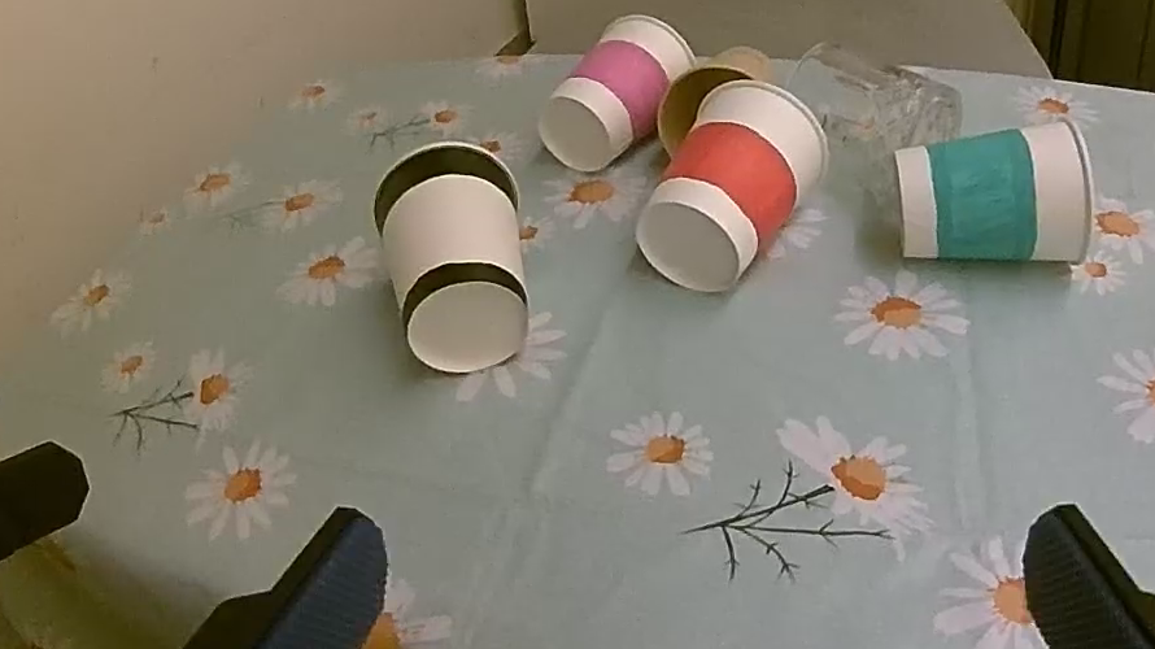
A gripper closing on the teal-banded cup at [1007, 195] needs an opening of about 59mm.
The actual length of the red-banded cup at [748, 160] is close to 111mm.
The estimated width of the red-banded cup at [748, 160] is 61mm.
As far as I can tell, the red-banded cup at [748, 160] is 365mm from the camera.
